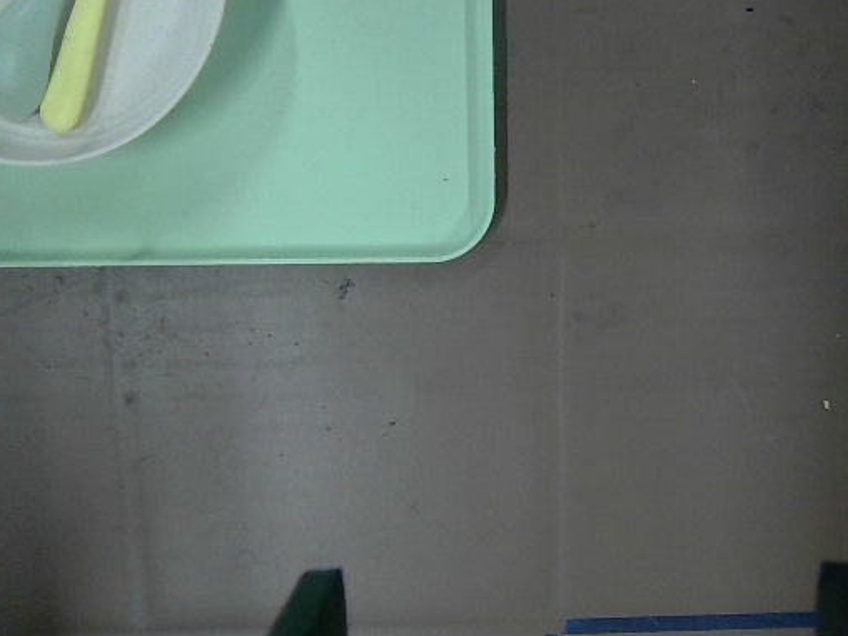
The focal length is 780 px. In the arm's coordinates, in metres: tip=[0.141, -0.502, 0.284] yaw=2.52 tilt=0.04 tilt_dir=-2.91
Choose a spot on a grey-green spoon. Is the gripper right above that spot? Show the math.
Grey-green spoon: at (20, 45)
Going straight down, the gripper lands at: (527, 367)
Gap right in the picture ≈ -0.266 m
Gap up in the picture ≈ 0.181 m
Picture right, in the arm's axes = (cos(yaw), sin(yaw)) = (cos(2.52), sin(2.52)) = (-0.813, 0.582)
Picture up, in the arm's axes = (-sin(yaw), cos(yaw)) = (-0.582, -0.813)
Move = gap right · picture right + gap up · picture up = -0.266 · (-0.813, 0.582) + 0.181 · (-0.582, -0.813) = (0.111, -0.302) m
New position = tip + move = (0.141, -0.502) + (0.111, -0.302) = (0.252, -0.804) m
Distance to move = √(0.111² + (-0.302)²) = 0.322 m
Lined up (within 0.02 m)? 0.322 ≥ 0.02, so no
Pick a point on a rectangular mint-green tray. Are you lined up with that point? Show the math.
Rectangular mint-green tray: at (328, 139)
Going straight down, the gripper lands at: (527, 367)
Gap right in the picture ≈ -0.107 m
Gap up in the picture ≈ 0.130 m
Picture right, in the arm's axes = (cos(yaw), sin(yaw)) = (cos(2.52), sin(2.52)) = (-0.813, 0.582)
Picture up, in the arm's axes = (-sin(yaw), cos(yaw)) = (-0.582, -0.813)
Move = gap right · picture right + gap up · picture up = -0.107 · (-0.813, 0.582) + 0.130 · (-0.582, -0.813) = (0.011, -0.168) m
New position = tip + move = (0.141, -0.502) + (0.011, -0.168) = (0.152, -0.670) m
Distance to move = √(0.011² + (-0.168)²) = 0.168 m
Lined up (within 0.02 m)? 0.168 ≥ 0.02, so no
